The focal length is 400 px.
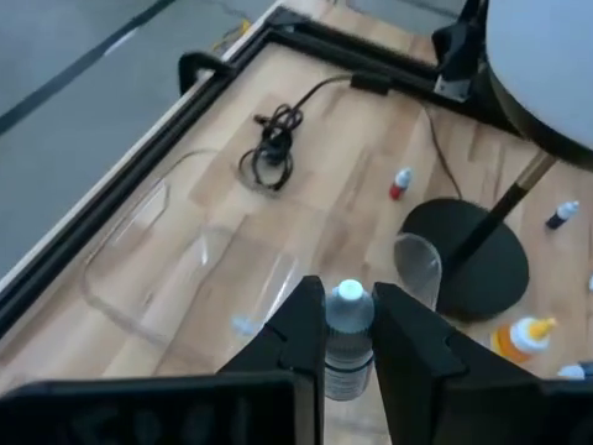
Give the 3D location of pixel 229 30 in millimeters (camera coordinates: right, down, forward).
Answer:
(-343, -985, 2070)

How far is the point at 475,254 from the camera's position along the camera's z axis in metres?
0.44

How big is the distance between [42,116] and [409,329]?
1.90 m

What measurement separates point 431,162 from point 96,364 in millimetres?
460

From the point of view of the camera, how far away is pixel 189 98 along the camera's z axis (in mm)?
545

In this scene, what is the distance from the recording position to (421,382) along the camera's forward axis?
0.07 m

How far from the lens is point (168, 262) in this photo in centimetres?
41.8

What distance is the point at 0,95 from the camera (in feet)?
5.40

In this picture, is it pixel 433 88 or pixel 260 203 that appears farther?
pixel 433 88

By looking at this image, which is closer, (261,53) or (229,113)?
(229,113)

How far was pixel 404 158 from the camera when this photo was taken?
54.6 cm

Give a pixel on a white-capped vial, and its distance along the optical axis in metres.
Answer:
(346, 334), 0.096 metres

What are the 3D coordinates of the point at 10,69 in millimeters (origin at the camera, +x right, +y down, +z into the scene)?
(-1200, -642, 1731)

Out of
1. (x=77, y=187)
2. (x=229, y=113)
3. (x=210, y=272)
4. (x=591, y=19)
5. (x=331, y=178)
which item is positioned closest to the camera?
(x=591, y=19)

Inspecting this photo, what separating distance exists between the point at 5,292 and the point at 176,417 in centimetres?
41.3

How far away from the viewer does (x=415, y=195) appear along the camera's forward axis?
1.678ft

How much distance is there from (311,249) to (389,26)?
48.5 centimetres

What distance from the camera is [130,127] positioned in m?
1.62
